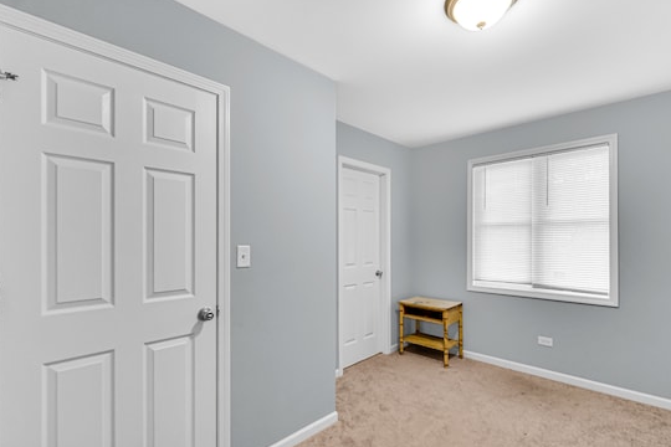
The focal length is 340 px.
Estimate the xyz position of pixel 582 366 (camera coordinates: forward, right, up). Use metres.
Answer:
(2.82, 2.17, -1.26)

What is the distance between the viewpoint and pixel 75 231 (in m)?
1.41

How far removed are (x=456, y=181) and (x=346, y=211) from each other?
134 cm

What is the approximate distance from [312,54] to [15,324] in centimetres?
196

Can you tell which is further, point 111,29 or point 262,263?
point 262,263

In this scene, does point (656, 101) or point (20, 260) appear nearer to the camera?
point (20, 260)

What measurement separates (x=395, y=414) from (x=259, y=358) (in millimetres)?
1205

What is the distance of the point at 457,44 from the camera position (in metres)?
2.01

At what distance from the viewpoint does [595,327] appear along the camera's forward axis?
9.07ft

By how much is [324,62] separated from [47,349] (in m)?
2.06

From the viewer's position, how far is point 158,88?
1.65 m

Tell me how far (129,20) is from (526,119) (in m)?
3.16

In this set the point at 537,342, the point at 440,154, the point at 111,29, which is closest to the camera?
the point at 111,29

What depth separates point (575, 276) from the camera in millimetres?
2937

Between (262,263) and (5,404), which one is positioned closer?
(5,404)

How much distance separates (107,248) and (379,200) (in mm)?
2816

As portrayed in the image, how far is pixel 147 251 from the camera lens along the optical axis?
5.21 feet

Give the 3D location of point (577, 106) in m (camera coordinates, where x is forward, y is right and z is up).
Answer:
(2.85, 2.07, 1.00)

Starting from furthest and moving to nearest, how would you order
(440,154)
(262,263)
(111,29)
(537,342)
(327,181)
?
(440,154), (537,342), (327,181), (262,263), (111,29)

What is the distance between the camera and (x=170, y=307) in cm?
164

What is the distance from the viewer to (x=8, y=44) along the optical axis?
1300 millimetres

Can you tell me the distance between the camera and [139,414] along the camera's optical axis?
1526 millimetres

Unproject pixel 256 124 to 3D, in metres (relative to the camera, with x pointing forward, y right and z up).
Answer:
(2.02, -0.45, 0.57)
